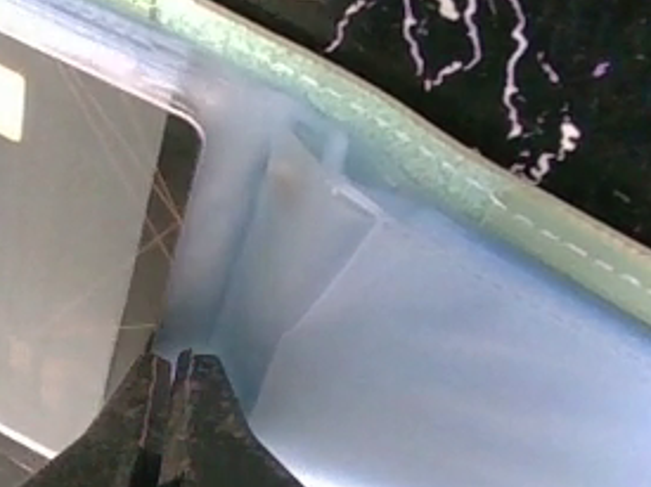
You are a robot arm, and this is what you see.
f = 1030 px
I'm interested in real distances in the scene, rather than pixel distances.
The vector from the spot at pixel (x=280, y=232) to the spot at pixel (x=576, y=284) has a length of 1.4 inches.
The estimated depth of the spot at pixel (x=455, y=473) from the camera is 5.4 inches.
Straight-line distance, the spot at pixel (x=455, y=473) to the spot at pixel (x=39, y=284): 2.6 inches.
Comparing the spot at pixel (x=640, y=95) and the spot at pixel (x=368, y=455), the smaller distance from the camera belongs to the spot at pixel (x=640, y=95).
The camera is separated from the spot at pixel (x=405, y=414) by 5.3 inches.
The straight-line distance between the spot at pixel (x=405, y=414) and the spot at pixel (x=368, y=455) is 0.5 inches.
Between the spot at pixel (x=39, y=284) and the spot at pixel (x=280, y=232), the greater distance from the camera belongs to the spot at pixel (x=39, y=284).
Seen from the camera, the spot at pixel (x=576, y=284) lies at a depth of 4.5 inches.
